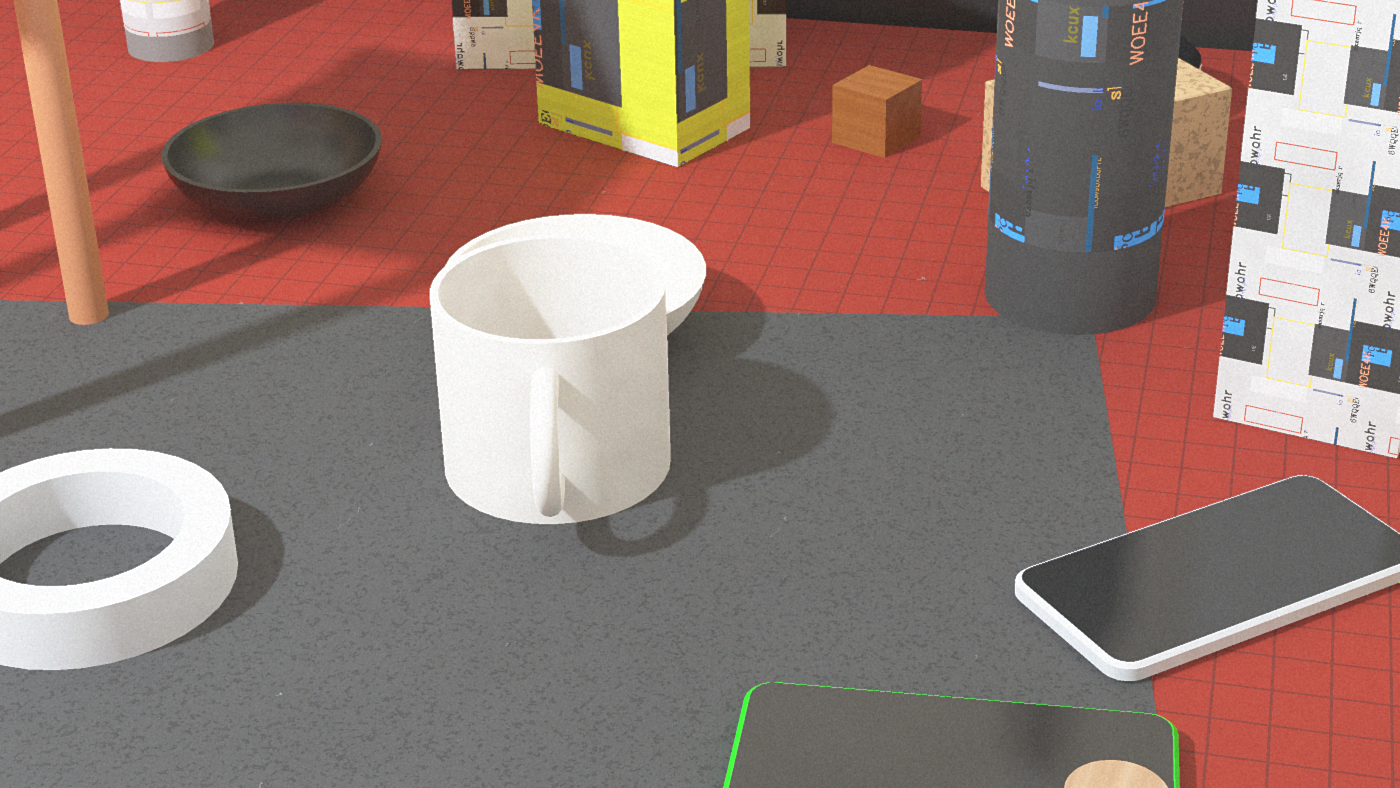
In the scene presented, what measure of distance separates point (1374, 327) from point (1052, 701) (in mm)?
219

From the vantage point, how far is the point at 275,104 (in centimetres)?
117.0

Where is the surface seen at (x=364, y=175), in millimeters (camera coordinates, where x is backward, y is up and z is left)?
(-1112, 105, 161)

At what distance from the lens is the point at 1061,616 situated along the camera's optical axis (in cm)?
81.3

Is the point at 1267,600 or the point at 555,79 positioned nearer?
the point at 1267,600

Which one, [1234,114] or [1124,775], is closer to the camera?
[1124,775]

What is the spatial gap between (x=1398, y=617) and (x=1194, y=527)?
0.262ft

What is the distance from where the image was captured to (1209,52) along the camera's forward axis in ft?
4.21

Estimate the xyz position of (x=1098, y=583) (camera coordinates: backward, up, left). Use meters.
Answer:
(-0.830, -0.068, -0.142)

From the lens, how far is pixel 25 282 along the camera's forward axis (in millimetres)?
1069

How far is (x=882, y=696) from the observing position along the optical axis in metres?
0.78

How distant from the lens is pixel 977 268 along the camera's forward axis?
106.3 cm

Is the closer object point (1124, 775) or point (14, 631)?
point (1124, 775)

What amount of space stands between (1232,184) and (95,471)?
568 mm

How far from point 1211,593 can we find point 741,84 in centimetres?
45.8

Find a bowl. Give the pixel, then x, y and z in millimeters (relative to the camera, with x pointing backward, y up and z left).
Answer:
(273, 159), at (-1166, 118, 214)

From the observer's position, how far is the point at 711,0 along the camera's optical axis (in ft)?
3.75

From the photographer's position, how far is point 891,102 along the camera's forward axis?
115.9 centimetres
